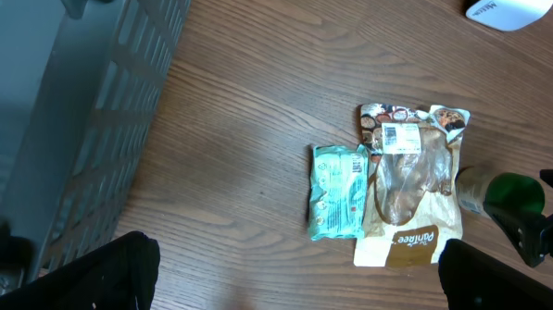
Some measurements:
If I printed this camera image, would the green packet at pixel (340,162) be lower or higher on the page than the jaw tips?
higher
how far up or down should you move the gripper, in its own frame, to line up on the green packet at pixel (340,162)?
0.116 m down
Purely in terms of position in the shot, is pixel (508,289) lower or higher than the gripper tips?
lower
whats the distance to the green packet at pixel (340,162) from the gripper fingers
0.292 m
